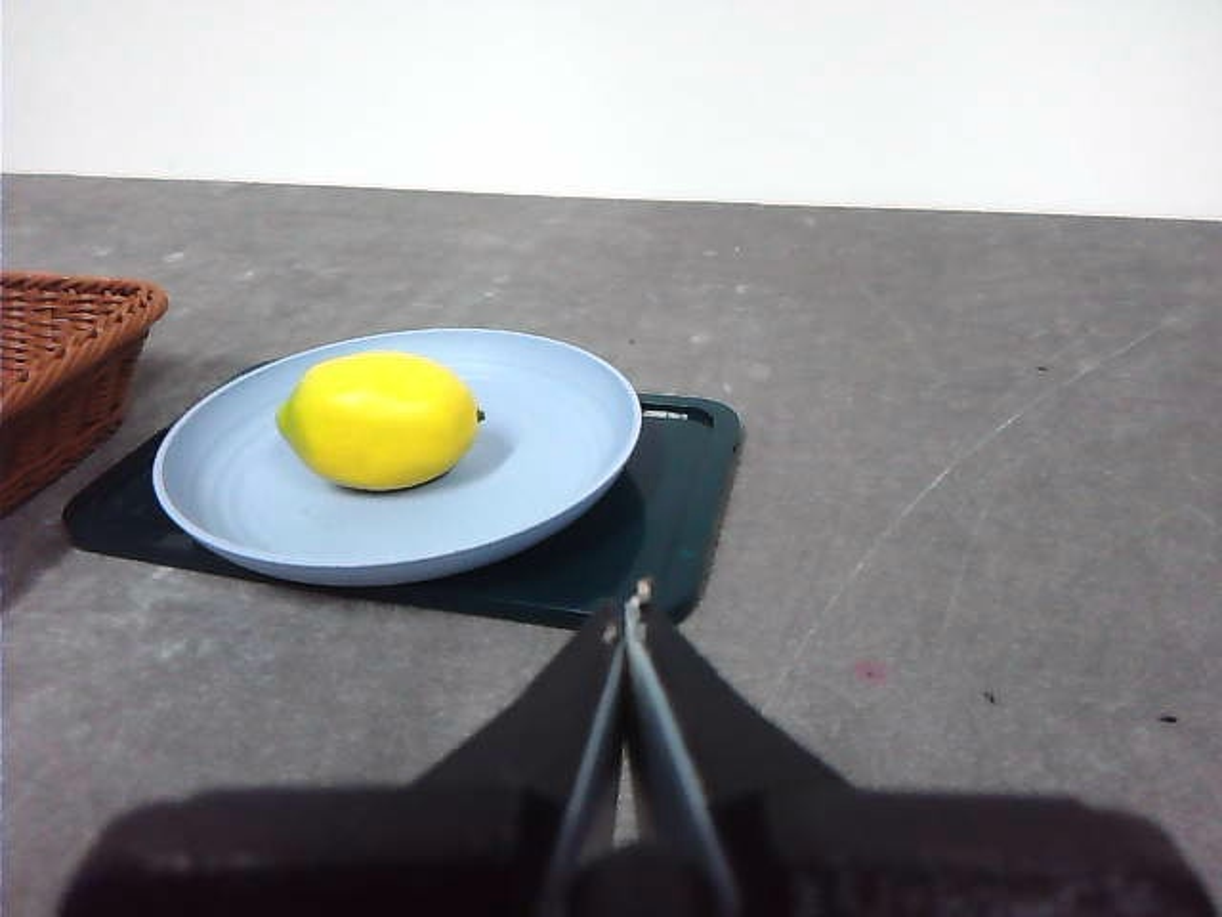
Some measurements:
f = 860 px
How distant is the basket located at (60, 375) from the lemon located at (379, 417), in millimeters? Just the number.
136
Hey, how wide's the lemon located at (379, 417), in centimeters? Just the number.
5.6
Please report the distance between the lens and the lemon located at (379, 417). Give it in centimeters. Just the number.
33.4
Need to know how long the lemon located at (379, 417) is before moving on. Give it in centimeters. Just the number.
7.9
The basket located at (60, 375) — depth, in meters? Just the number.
0.351
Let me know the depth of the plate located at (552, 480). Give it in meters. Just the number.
0.364
